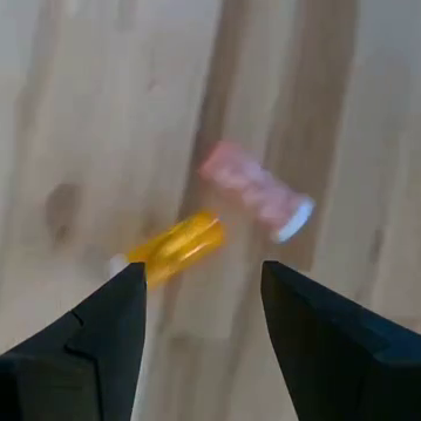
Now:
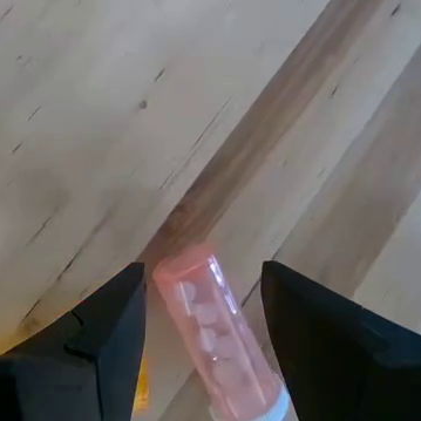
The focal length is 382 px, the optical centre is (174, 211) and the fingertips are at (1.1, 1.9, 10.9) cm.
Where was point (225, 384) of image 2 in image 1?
[268, 217]
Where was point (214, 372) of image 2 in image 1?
[259, 214]
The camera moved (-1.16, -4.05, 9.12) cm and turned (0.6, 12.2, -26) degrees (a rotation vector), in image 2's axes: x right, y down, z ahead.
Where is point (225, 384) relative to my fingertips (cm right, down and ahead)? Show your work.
Match in image 1: (268, 217)
Lens distortion: small
With the camera's turn undone = (268, 217) rotated by (-0.6, -12.2, 26) degrees = (175, 242)
Parallax in y = 242 - 384 = -142 px
Pixels from centre = 242 - 211 = 31 px
Depth = (focal length × move down - pixels from centre × move ahead) / parallax = (382 × (-4.05) - 31 × 9.12) / (-142) = (-1547.1 - 282.72) / (-142) = -1829.82 / (-142) = 12.9 cm
Right of the camera = (x - centre x) × depth / focal length = (225 - 174) × 12.9 / 382 = 1.7 cm
Down from the camera = (y - centre y) × depth / focal length = (384 - 211) × 12.9 / 382 = 5.8 cm
From the fingertips = (right, down, depth) - fingertips = (1.7, 5.8, 12.9) - (1.1, 1.9, 10.9) = (0.6, 3.9, 2.0) cm
Would closing now pinch that exact spot? no
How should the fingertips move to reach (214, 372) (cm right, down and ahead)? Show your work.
Match in image 1: (259, 214)
Lens distortion: small
With the camera's turn undone = (259, 214) rotated by (-0.6, -12.2, 26) degrees = (169, 236)
Parallax in y = 236 - 372 = -136 px
Pixels from centre = 236 - 211 = 25 px
Depth = (focal length × move down - pixels from centre × move ahead) / parallax = (382 × (-4.05) - 25 × 9.12) / (-136) = (-1547.1 - 228) / (-136) = -1775.1 / (-136) = 13.1 cm
Right of the camera = (x - centre x) × depth / focal length = (214 - 174) × 13.1 / 382 = 1.4 cm
Down from the camera = (y - centre y) × depth / focal length = (372 - 211) × 13.1 / 382 = 5.5 cm
From the fingertips = (right, down, depth) - fingertips = (1.4, 5.5, 13.1) - (1.1, 1.9, 10.9) = (0.3, 3.6, 2.2) cm
Would closing now pinch that exact spot? no
